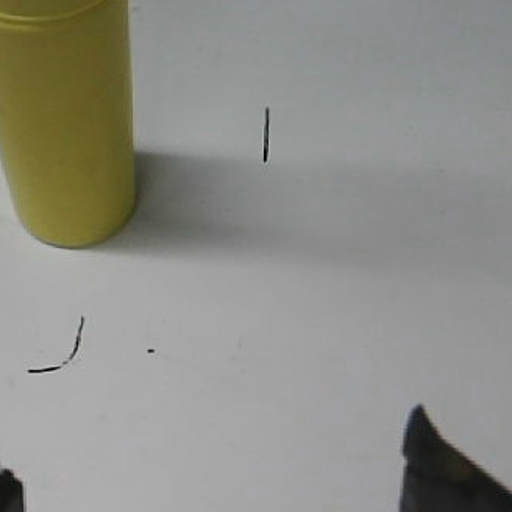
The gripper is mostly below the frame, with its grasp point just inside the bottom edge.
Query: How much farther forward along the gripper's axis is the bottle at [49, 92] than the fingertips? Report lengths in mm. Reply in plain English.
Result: It's 195 mm.
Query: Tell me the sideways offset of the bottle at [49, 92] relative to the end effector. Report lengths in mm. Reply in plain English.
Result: It comes to 57 mm left.
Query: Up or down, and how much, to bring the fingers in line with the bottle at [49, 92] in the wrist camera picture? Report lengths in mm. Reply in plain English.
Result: Roughly 40 mm up.
